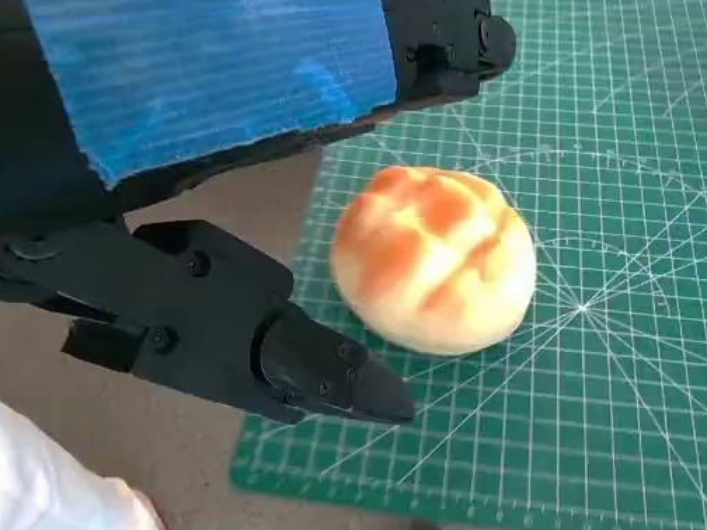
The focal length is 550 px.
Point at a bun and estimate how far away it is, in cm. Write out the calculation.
Position in the image: (434, 257)
Endpoints: (333, 244), (535, 277)
Apparent size = √((535 - 333)² + (277 - 244)²) = 205 px
Physical size ≈ 7.2 cm
Depth = focal length × physical size / apparent size = 550 × 7.2 / 205 = 19.3 cm
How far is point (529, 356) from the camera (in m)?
0.22
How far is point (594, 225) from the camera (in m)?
0.25
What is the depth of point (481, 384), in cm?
21.2
